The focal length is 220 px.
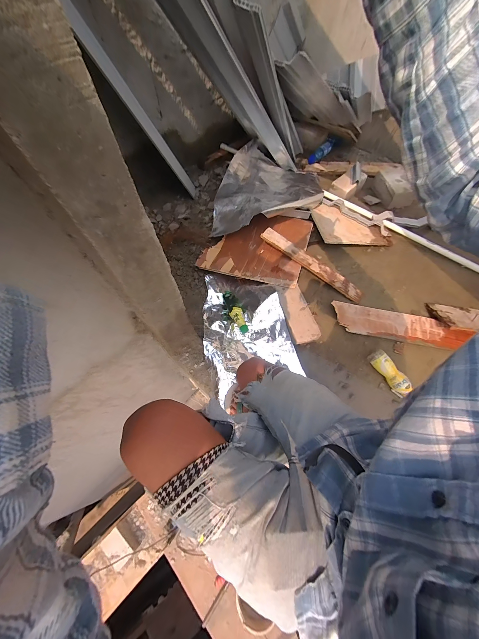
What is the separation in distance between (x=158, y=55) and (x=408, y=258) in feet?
4.911

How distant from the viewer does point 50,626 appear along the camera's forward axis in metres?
0.064

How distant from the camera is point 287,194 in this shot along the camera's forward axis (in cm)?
111.2

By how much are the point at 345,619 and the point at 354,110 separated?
167.7cm

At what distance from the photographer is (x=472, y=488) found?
17.4 cm

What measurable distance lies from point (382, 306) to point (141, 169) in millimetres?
1301

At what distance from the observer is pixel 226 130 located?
4.547 ft

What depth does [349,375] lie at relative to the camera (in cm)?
81.7

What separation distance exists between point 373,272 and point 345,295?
0.700 feet

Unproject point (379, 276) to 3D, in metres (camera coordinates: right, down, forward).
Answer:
(0.641, -0.198, 1.031)

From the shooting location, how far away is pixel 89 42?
654 mm

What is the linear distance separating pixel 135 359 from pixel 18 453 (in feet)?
3.336

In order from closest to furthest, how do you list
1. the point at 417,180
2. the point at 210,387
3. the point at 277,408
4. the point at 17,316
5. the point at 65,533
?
the point at 17,316
the point at 417,180
the point at 277,408
the point at 210,387
the point at 65,533

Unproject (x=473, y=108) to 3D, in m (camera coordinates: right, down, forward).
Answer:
(0.210, -0.190, 0.202)

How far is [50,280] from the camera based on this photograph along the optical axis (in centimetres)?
51.3

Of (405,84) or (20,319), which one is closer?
(20,319)

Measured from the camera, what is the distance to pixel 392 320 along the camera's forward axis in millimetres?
901

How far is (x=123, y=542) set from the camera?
1.534m

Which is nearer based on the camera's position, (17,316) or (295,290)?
(17,316)

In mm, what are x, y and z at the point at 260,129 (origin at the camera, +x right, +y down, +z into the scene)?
(101, -929, 1100)

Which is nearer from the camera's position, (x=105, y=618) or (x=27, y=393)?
(x=27, y=393)

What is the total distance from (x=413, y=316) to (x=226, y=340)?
30.19 inches

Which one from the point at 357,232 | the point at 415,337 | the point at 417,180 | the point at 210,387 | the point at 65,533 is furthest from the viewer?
the point at 65,533
